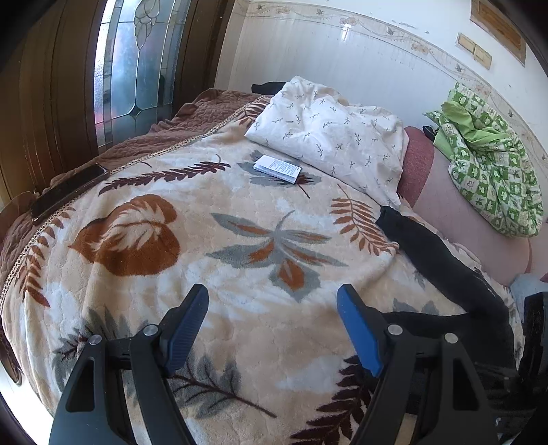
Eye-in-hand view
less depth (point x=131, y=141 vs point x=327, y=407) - point x=327, y=407
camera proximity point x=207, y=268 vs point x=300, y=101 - point x=207, y=268
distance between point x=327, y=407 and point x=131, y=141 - 52.6 centimeters
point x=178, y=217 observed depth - 22.7 centimeters
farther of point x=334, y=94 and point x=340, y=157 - point x=334, y=94
